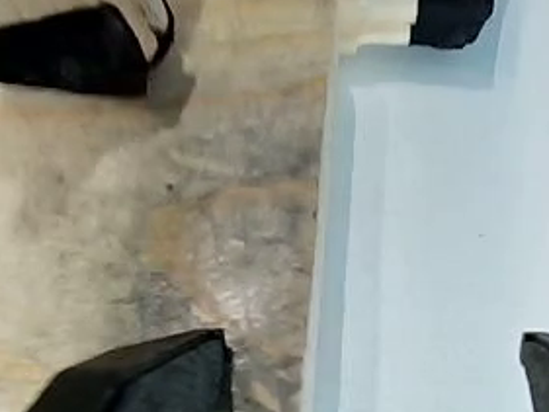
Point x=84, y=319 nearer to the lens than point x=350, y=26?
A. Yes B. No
A
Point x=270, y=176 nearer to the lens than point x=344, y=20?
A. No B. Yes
B
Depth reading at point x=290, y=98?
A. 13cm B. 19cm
A
